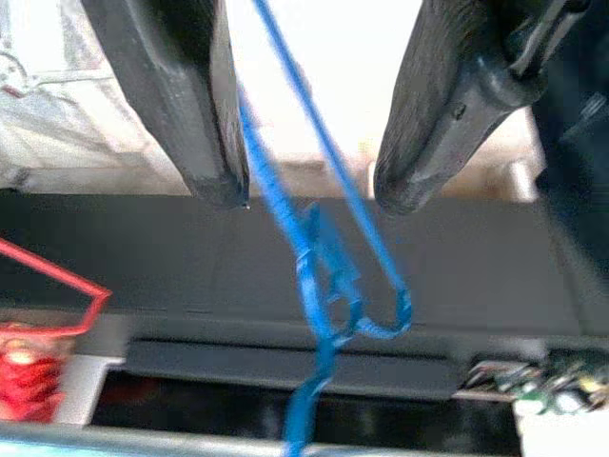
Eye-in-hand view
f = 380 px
How far is the point at (533, 89) from the point at (112, 375)?
[a] 568 millimetres [b] 1188 millimetres
[b] 1188 millimetres
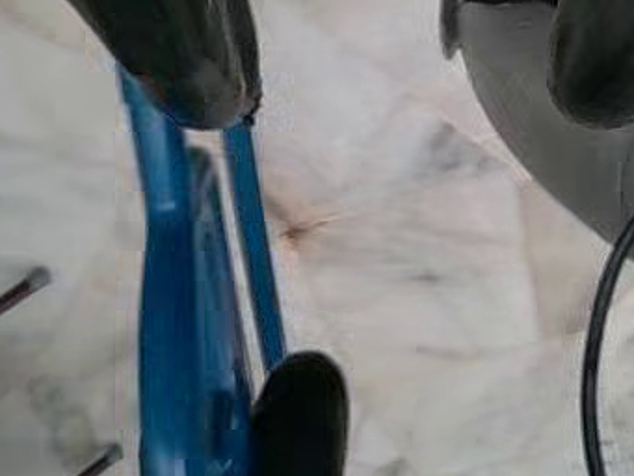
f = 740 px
How far is the point at (322, 212) from the point at (584, 93)?
[a] 4422 millimetres [b] 1491 millimetres [c] 2568 millimetres [d] 866 millimetres
[d] 866 millimetres
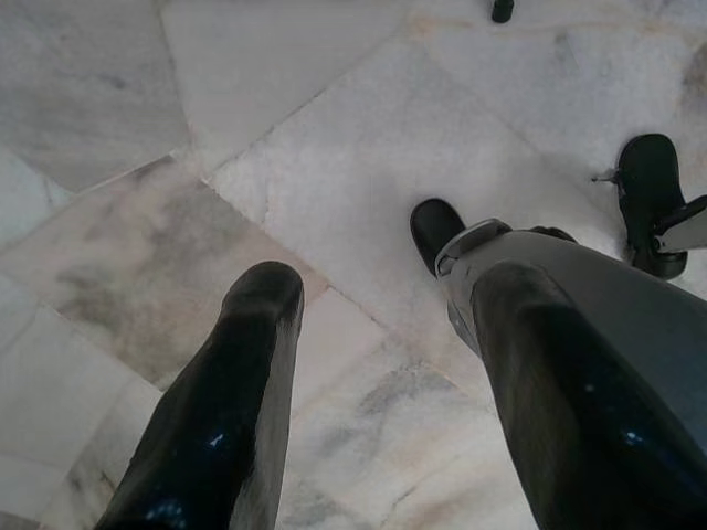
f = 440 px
How far is the point at (138, 268) from the point at (587, 171)?
[a] 616 millimetres [b] 377 millimetres
[a] 616 millimetres
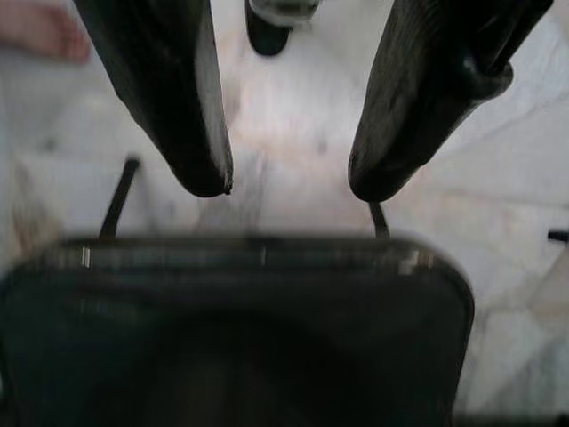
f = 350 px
How far is the point at (159, 216) from the point at (14, 241)?
[a] 71 millimetres [b] 112 millimetres [c] 279 millimetres [d] 177 millimetres
[c] 279 millimetres
